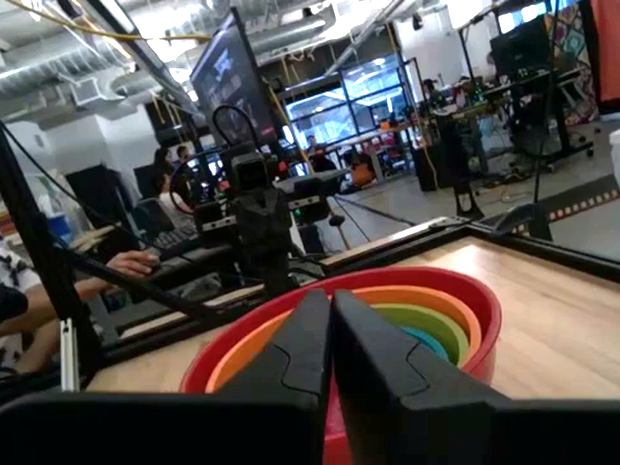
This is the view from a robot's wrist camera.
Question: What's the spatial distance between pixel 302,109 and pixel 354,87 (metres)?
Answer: 0.71

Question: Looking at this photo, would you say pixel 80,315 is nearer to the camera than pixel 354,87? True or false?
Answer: True

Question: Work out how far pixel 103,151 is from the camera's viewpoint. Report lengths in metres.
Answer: 4.82

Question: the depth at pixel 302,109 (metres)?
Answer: 5.38

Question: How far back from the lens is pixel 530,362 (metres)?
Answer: 0.40

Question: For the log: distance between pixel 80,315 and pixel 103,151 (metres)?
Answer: 4.74

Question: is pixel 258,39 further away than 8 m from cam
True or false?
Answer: False

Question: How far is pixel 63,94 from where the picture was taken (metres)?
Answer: 4.61

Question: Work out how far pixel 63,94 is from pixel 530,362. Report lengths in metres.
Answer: 5.44

